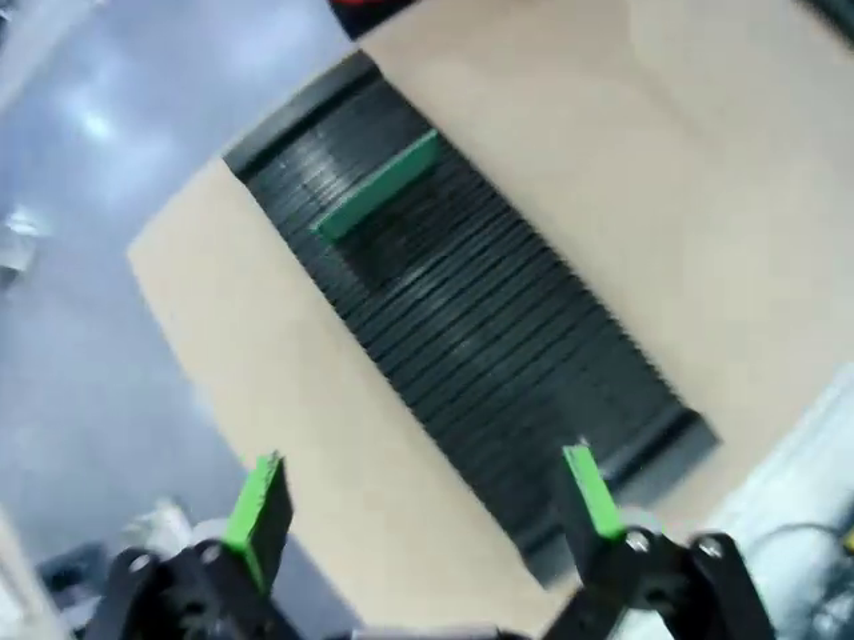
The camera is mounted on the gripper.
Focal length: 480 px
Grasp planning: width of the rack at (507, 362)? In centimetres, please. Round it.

17

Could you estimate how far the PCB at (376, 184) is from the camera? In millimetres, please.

374

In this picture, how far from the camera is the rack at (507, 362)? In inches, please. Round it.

15

